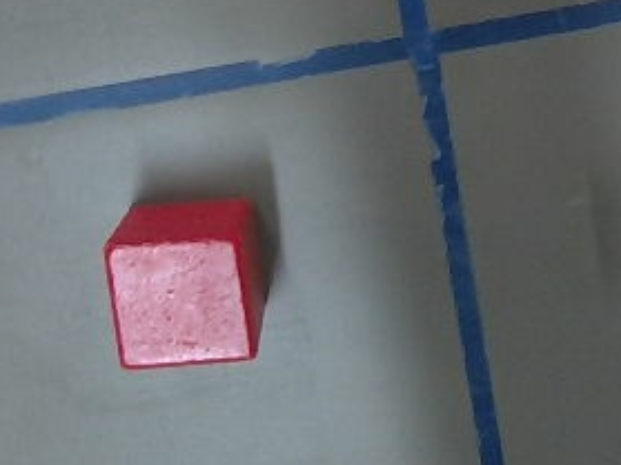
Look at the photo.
1. Measure how far the spot at pixel 290,58 and the spot at pixel 477,337 are from each other. (in inches) No need to be exact. Digits only.
6
2. how far away is the spot at pixel 508,123 from the camera in this shot
(in inches) No need to be exact. Digits only.
16
3. What's the range from the camera to the spot at pixel 533,70 (inches)? No need to be exact. Digits only.
16
4. Range to the spot at pixel 201,374 (inches)? No need to be exact. Digits only.
17
